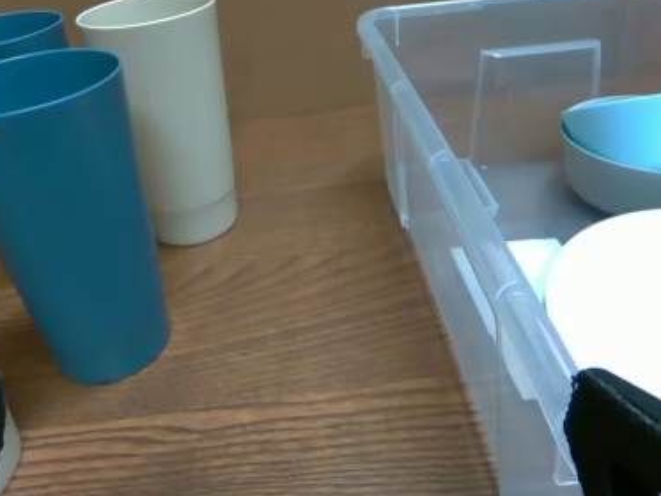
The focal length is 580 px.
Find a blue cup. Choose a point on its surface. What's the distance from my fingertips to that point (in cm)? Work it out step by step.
Where the fingertips would meet: pixel (285, 388), depth ≈ 9.5 cm
Blue cup: pixel (27, 117), depth ≈ 23.1 cm
Ahead = object depth - fingertip depth = 23.1 - 9.5 = 13.6 cm
Right of the fingertips ≈ -10.5 cm
Down from the fingertips ≈ -6.1 cm
Straight-line distance = √(ahead² + right² + down²) = √(13.6² + (-10.5)² + (-6.1)²) = 18.2 cm
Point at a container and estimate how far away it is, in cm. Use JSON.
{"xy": [488, 61], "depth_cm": 43.6}
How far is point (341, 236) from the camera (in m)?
0.417
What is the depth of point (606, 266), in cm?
30.8
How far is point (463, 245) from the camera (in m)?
0.191
